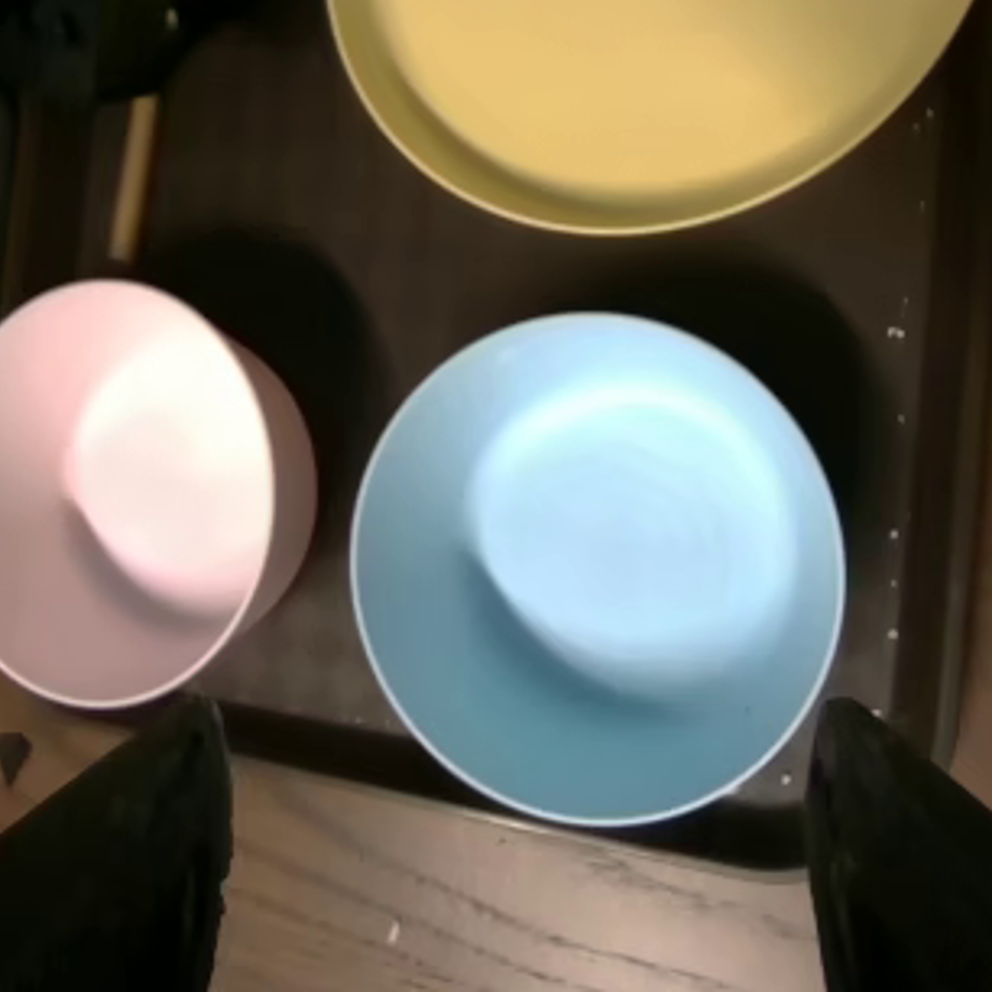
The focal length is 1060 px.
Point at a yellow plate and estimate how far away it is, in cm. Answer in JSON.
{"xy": [649, 4], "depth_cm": 29.8}
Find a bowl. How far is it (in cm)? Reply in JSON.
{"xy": [598, 559], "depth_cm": 29.2}
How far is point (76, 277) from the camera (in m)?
0.36
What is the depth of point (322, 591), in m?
0.32
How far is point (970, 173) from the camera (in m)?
0.27
